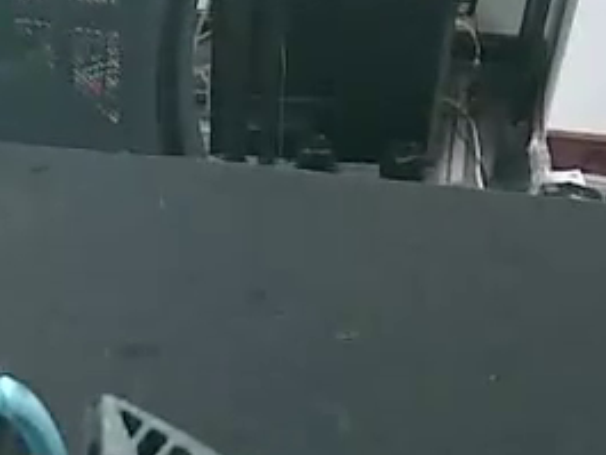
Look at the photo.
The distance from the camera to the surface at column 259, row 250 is 0.377 m.
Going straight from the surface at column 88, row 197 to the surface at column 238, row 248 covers 0.066 m.
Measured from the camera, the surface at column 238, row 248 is 0.377 m away.
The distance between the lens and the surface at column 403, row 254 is 0.378 m.
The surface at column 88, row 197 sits 0.396 m from the camera.
